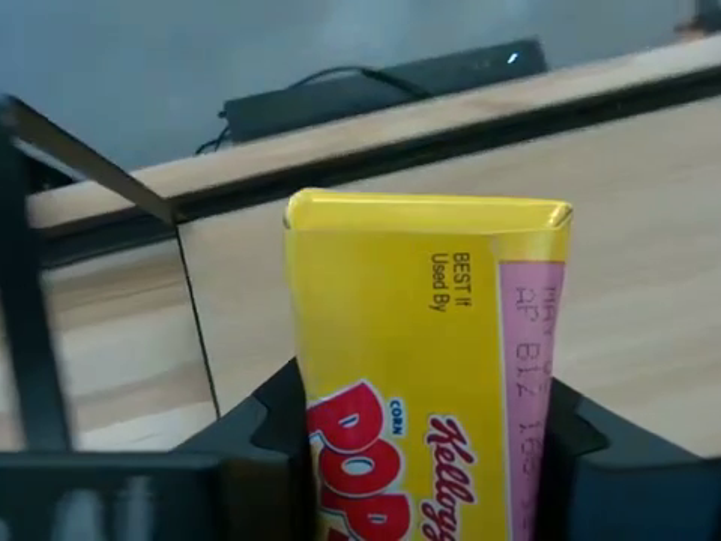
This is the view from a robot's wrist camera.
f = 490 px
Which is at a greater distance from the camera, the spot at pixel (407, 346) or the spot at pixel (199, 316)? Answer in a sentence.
The more distant is the spot at pixel (199, 316).
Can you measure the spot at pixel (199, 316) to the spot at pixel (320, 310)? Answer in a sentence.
I get 0.184 metres.
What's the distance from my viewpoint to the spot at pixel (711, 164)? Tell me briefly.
Maybe 0.252 metres.
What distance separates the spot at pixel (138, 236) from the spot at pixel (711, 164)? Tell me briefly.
approx 0.313 metres
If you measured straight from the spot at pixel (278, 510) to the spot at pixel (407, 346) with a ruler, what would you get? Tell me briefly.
About 0.026 metres apart.
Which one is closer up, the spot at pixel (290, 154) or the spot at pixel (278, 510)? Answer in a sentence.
The spot at pixel (278, 510) is closer to the camera.
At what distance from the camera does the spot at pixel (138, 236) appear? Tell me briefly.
Maybe 0.276 metres.
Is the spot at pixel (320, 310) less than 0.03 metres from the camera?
No.
